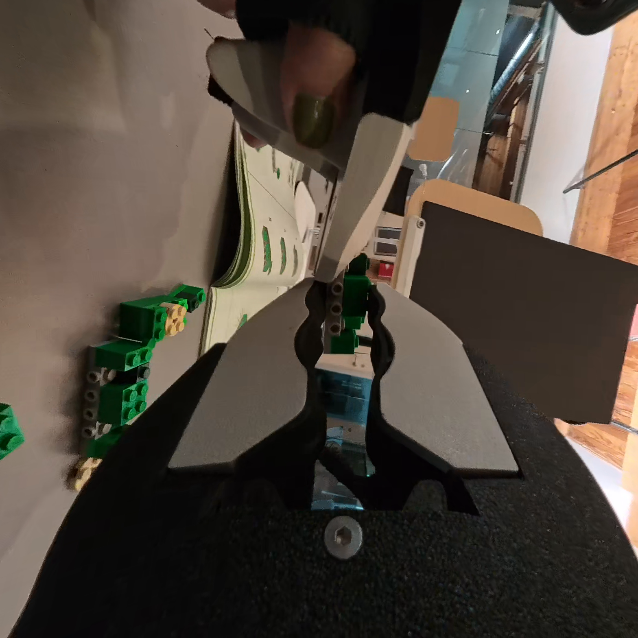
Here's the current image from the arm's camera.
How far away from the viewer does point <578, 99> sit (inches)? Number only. 136.6
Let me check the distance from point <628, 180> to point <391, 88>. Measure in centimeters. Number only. 487.5
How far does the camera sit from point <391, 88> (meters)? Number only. 0.082
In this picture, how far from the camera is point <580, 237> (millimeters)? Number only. 3460
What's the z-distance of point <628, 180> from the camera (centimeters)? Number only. 325.7
